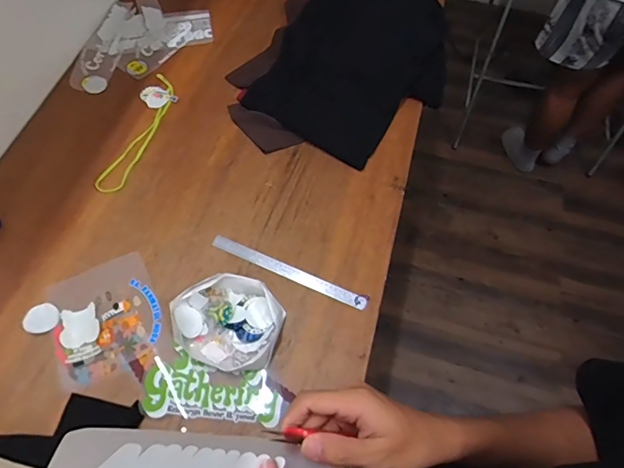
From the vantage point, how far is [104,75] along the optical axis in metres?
1.131

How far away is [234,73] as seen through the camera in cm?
112.4

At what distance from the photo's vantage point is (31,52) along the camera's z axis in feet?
3.438

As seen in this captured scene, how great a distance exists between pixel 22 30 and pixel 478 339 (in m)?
1.665

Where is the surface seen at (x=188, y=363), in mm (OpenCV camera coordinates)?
(-224, 234, 791)

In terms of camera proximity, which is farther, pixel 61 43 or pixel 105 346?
pixel 61 43

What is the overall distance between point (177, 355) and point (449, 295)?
119.4 centimetres

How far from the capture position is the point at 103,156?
3.260 ft

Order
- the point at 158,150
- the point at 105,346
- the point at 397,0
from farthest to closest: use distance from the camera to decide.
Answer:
the point at 397,0 → the point at 158,150 → the point at 105,346

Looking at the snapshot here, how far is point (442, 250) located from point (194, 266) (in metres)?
1.154

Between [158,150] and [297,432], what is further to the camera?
[158,150]

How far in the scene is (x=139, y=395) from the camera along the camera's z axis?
770mm

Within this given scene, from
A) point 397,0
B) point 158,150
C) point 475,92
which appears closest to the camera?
point 158,150

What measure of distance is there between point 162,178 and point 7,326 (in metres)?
0.411

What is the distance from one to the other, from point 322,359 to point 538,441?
1.455 ft

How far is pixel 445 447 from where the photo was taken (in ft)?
1.157

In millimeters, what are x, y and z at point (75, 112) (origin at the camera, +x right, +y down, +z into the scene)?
(-575, -295, 1064)

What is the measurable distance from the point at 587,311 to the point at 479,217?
548mm

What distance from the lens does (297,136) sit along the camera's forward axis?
103.1 centimetres

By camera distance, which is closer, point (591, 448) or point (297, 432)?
point (297, 432)

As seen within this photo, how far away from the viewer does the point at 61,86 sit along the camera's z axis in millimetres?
1110

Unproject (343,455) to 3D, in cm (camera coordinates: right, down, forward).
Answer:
(2.3, 16.1, 31.9)

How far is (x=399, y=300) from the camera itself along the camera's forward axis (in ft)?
5.492
